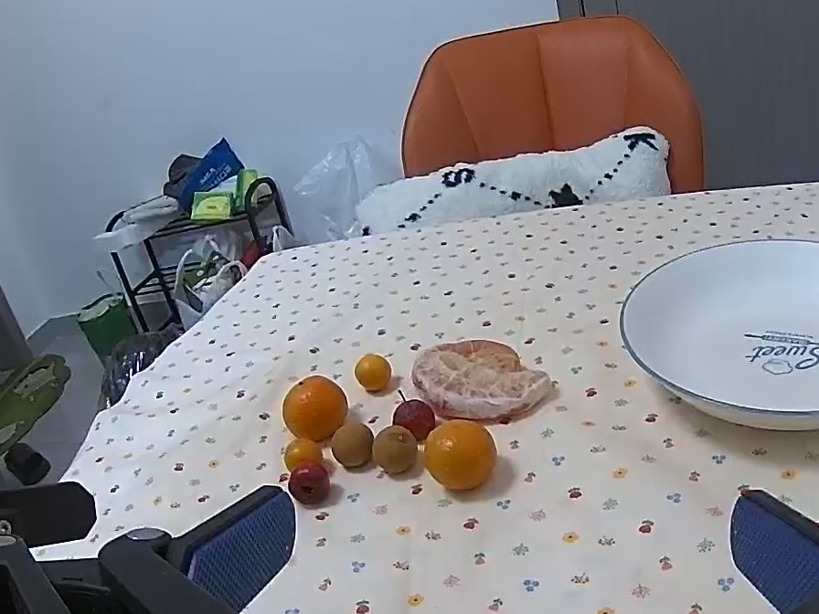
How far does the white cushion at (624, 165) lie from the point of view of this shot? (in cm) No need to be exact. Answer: The camera sees the white cushion at (624, 165) at a depth of 99 cm.
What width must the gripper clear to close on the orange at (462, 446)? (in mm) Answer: The orange at (462, 446) has a width of 38 mm.
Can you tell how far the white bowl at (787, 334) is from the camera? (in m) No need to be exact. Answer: Looking through the camera, the white bowl at (787, 334) is about 0.43 m away.
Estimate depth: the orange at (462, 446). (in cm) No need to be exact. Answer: The depth of the orange at (462, 446) is 35 cm.
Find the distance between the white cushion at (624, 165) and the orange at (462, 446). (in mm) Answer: The white cushion at (624, 165) and the orange at (462, 446) sit about 736 mm from each other.
